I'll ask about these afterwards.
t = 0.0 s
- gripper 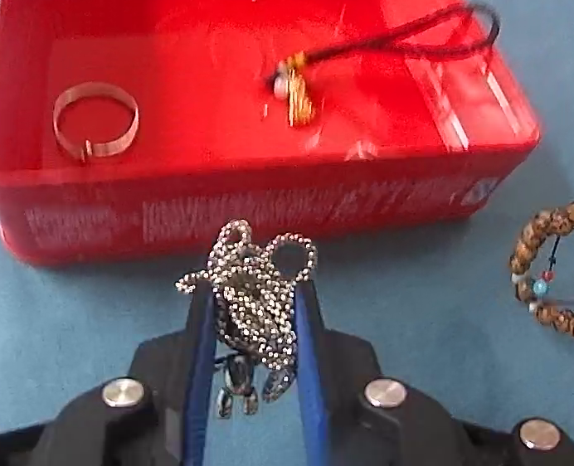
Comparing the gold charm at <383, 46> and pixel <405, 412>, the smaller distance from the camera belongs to pixel <405, 412>.
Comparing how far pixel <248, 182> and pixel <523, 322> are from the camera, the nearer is pixel <248, 182>.
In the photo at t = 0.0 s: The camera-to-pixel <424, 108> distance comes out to 0.311 meters.
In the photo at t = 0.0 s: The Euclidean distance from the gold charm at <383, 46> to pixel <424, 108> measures 0.049 meters.
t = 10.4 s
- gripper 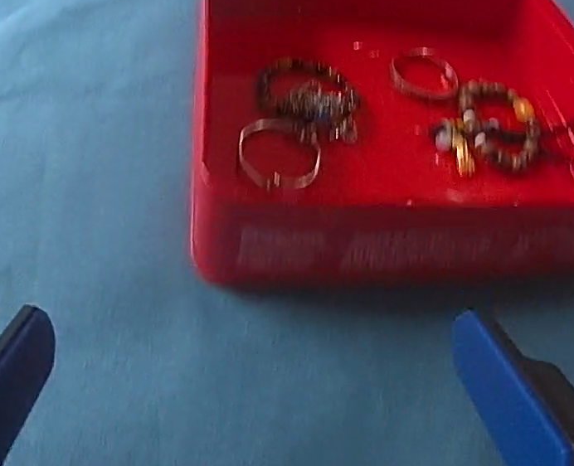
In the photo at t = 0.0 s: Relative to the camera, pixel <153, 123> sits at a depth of 0.257 meters.
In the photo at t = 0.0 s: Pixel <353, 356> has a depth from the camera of 0.097 meters.
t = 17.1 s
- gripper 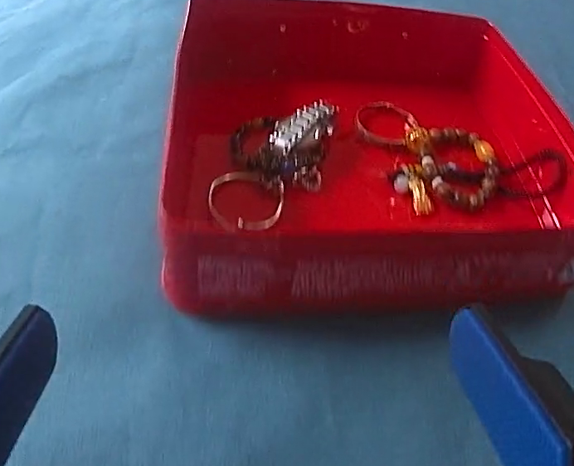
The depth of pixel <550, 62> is 0.488 meters.
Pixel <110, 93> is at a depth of 0.362 meters.
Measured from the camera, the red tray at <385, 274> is 0.241 meters away.
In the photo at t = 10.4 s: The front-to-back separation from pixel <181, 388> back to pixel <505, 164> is 0.093 meters.
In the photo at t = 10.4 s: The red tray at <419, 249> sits 0.212 meters from the camera.
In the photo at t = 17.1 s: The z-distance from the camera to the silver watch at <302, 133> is 0.323 meters.
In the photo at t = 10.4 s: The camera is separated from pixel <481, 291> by 0.248 meters.
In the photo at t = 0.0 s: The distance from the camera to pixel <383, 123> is 0.296 meters.
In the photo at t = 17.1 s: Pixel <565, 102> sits 0.438 meters from the camera.
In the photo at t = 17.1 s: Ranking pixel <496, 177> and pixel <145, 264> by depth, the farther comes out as pixel <496, 177>.
